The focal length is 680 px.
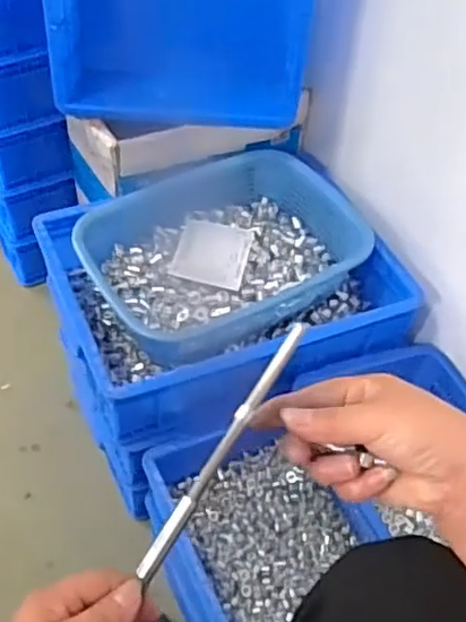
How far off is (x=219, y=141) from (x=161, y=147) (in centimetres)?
8.3

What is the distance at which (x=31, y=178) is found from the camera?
1068 mm

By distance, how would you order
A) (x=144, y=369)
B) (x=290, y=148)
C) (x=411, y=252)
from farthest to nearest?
(x=290, y=148), (x=411, y=252), (x=144, y=369)

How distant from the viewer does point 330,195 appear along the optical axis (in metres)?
0.901

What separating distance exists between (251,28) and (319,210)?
0.822ft

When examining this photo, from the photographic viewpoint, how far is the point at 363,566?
1.394 ft

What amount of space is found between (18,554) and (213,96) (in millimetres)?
682

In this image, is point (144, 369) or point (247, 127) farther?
point (247, 127)

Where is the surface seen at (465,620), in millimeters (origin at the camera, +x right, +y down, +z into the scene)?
(135, 182, 398)

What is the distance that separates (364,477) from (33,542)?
64.6 centimetres

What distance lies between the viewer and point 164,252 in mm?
910

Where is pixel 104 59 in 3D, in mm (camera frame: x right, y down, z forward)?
(-171, -326, 920)

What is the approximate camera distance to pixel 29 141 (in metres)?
1.030

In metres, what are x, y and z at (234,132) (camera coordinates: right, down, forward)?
(-0.001, -0.246, 0.990)

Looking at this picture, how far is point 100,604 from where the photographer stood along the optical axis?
386mm

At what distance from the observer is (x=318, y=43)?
3.122 feet

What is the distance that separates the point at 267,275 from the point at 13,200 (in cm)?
46.1

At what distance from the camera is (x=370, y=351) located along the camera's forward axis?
88.6 cm

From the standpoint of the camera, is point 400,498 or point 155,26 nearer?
point 400,498

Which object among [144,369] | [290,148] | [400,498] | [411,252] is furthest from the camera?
[290,148]

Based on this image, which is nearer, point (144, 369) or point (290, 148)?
point (144, 369)

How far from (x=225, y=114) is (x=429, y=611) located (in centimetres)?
74.0

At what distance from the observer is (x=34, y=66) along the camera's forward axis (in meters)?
0.945
